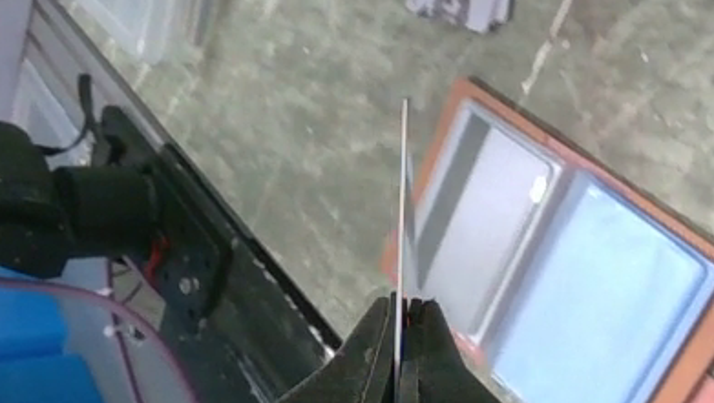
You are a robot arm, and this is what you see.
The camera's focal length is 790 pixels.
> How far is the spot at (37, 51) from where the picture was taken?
29.8 inches
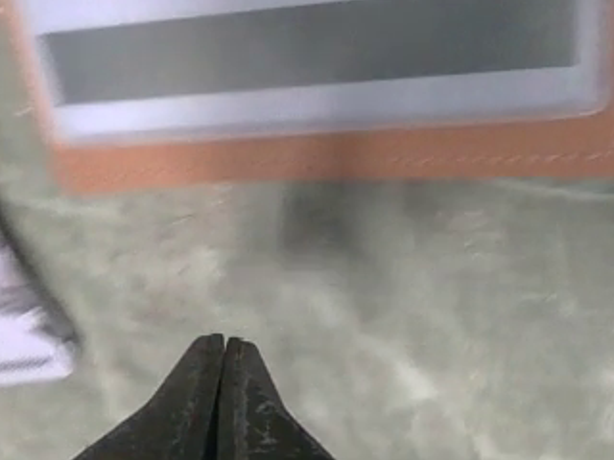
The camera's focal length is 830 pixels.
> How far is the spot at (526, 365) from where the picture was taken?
6.5 inches
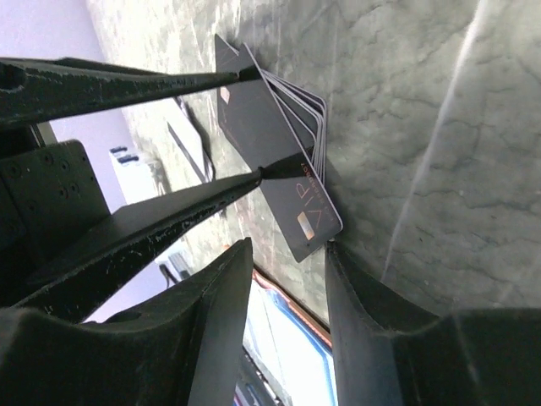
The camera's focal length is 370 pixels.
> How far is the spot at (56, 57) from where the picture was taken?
24.9 inches
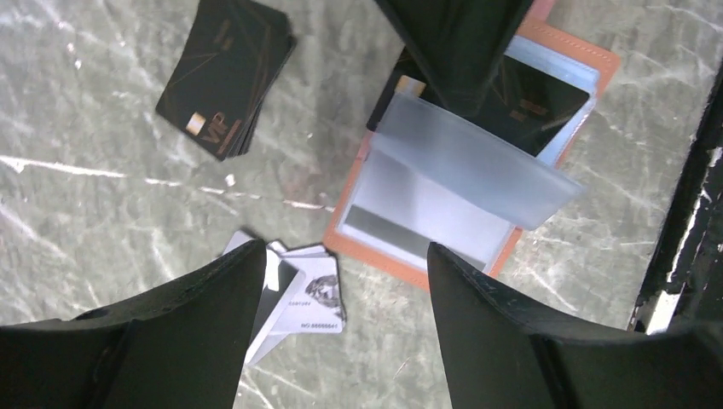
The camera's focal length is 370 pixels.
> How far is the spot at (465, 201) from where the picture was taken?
8.2 inches
